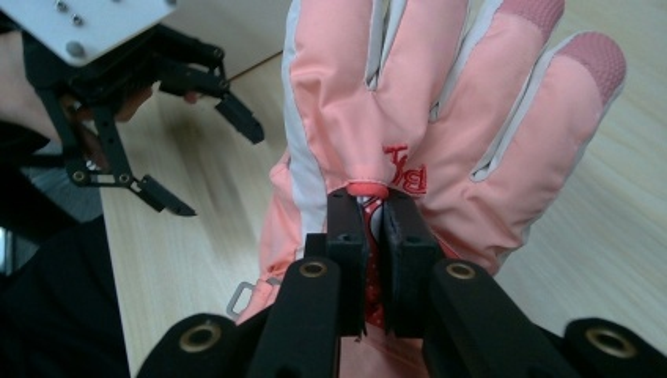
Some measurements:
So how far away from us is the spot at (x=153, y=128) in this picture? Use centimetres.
It's about 33.2 cm away.

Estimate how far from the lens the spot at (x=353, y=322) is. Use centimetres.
About 7.9 cm.

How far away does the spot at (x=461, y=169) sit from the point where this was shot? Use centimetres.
11.7 cm.

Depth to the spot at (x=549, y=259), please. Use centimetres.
The spot at (x=549, y=259) sits about 21.0 cm away.

